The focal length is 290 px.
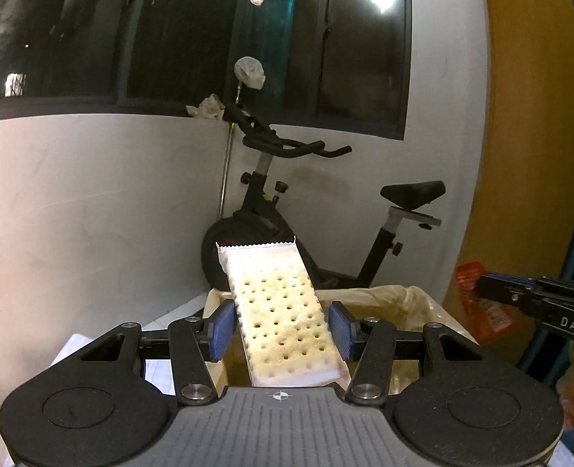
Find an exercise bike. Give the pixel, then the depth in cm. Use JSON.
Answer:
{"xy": [260, 207], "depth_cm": 124.6}

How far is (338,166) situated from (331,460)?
4.450 ft

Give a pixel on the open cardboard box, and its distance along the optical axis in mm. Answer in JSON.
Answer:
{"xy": [423, 297], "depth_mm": 348}

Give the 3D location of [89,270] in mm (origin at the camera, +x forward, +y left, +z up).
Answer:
(945, 787, -149)

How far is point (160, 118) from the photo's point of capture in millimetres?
1123

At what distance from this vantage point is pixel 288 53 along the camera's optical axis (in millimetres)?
1506

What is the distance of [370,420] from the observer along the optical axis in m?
0.049

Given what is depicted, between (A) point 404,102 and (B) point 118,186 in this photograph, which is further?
(A) point 404,102

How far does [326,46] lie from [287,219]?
999 mm

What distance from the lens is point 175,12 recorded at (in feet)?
3.612

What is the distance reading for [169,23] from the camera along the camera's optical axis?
1.100 metres

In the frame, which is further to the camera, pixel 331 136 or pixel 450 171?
pixel 331 136

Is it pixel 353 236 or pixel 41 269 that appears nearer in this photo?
pixel 41 269

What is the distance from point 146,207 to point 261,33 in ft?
4.396

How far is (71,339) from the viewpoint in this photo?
0.458m

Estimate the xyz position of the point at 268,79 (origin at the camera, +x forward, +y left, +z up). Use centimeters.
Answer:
(157.6, 11.0, 94.0)

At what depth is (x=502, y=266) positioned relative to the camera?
568mm

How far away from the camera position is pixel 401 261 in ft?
4.120

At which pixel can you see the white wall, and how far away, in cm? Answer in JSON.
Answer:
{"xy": [94, 208], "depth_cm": 92.5}

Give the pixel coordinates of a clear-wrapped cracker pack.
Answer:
(283, 317)

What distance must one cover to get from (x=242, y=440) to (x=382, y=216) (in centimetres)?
130.6
